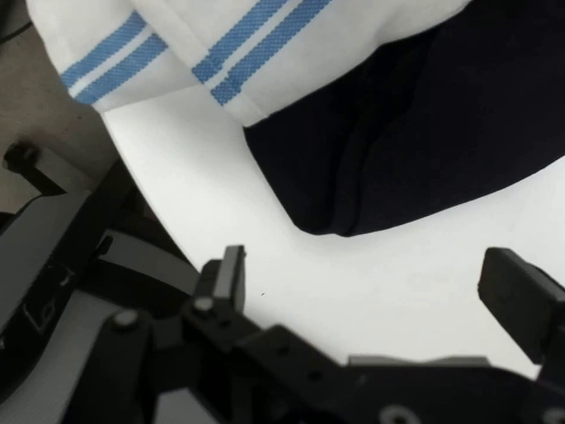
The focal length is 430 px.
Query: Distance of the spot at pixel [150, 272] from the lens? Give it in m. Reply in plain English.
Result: The spot at pixel [150, 272] sits about 0.550 meters away.
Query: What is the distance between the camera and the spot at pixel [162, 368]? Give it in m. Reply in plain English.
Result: Close to 0.109 meters.
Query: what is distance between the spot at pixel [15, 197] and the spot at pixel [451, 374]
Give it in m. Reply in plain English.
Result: Somewhere around 1.121 meters.
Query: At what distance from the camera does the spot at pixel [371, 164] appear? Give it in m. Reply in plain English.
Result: I'd estimate 0.267 meters.
